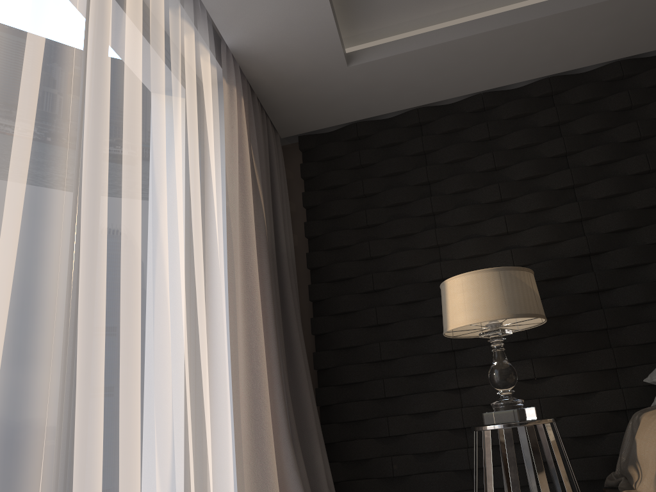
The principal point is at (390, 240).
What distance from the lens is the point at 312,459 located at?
9.08 feet

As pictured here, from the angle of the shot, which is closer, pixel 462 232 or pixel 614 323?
pixel 614 323

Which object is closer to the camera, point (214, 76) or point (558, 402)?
point (214, 76)

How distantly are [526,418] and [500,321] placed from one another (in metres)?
0.53

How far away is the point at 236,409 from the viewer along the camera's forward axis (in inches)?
89.8

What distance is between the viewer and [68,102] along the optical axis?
1.40 metres

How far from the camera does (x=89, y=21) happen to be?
1.58 meters

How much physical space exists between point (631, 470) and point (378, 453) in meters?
1.25

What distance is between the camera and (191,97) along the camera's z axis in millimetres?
2259

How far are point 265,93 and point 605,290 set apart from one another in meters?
2.14

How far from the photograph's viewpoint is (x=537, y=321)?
2611 mm

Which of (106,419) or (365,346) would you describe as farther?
(365,346)

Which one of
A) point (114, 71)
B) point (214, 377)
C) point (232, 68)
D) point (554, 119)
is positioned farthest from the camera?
point (554, 119)

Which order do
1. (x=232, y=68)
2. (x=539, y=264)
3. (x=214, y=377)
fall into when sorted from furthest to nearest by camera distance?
(x=539, y=264), (x=232, y=68), (x=214, y=377)

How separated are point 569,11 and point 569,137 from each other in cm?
69

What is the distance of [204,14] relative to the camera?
2570mm

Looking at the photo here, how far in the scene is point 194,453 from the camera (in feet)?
6.34

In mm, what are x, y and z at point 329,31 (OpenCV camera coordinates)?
(-294, -1020, 2755)

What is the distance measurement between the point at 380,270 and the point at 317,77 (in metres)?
1.14

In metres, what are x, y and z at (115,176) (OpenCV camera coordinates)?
(-0.78, -0.18, 1.61)

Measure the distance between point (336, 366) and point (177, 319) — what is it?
4.70 ft

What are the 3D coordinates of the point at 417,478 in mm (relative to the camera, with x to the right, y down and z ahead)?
(139, 1223, 2897)

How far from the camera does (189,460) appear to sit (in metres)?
1.81
